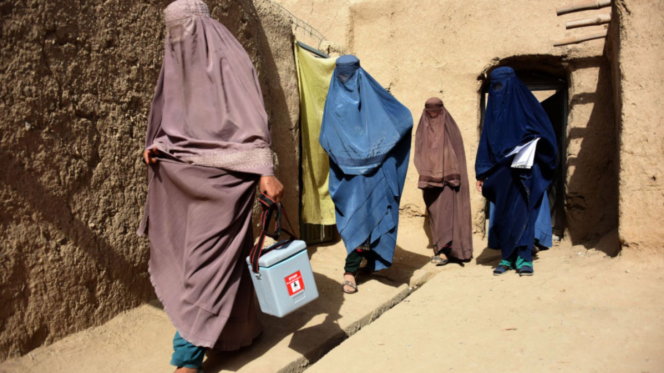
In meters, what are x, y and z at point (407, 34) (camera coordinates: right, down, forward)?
(1.00, -2.04, 7.17)

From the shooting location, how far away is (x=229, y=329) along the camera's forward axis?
2631 millimetres

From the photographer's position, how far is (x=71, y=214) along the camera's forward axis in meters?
2.74

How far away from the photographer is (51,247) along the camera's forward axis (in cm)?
262

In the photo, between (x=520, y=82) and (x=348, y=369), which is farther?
(x=520, y=82)

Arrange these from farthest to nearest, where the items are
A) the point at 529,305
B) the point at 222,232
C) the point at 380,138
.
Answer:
the point at 380,138, the point at 529,305, the point at 222,232

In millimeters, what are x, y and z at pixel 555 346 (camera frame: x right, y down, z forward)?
(1180, 844, 2828)

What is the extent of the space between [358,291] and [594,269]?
1.84m

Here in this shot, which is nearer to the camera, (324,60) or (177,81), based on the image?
(177,81)

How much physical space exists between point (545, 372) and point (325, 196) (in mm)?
3101

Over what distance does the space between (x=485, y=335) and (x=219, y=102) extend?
1978 mm

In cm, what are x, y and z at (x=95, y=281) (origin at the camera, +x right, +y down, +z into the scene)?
(-127, 51, 287)

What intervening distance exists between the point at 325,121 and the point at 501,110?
64.5 inches

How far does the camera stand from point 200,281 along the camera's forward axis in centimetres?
245

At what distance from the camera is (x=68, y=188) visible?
8.95ft

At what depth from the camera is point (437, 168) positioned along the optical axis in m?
5.47

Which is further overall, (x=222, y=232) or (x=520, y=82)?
(x=520, y=82)

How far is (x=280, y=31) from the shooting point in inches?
197

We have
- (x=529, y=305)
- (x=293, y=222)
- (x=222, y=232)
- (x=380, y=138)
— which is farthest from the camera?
(x=293, y=222)

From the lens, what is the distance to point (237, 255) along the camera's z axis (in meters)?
2.54

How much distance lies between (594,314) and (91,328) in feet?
9.51

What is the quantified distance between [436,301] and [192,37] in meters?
2.55

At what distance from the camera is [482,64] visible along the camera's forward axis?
681 centimetres
